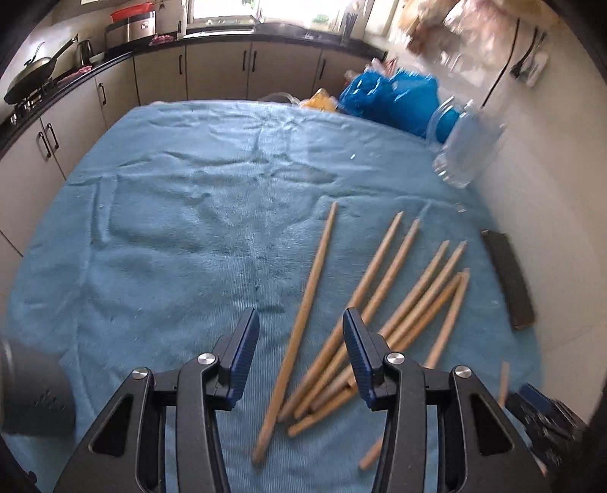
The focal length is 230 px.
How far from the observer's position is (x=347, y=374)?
0.482 ft

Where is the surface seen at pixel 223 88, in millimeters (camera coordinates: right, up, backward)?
(-439, 927, -1013)

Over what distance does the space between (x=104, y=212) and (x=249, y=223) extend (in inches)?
6.43

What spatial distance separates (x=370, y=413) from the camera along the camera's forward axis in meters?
0.136

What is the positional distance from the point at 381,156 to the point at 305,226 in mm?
199

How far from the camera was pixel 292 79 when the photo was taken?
3.272ft

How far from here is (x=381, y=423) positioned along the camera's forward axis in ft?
0.433

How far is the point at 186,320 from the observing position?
149mm

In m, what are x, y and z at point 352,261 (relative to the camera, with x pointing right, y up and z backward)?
(0.045, -0.007, -0.204)

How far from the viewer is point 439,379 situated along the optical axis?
0.063 meters

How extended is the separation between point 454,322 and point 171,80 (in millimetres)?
1558

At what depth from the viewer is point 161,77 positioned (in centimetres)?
86.1

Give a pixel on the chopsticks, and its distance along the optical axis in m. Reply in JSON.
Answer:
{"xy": [373, 301], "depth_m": 0.183}

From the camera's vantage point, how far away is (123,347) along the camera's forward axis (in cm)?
12.3

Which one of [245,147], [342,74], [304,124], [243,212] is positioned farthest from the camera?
[342,74]

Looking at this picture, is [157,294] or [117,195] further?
[117,195]

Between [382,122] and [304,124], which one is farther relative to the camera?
[382,122]

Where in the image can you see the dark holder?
[34,394]

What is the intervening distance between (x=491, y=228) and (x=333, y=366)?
0.354 m
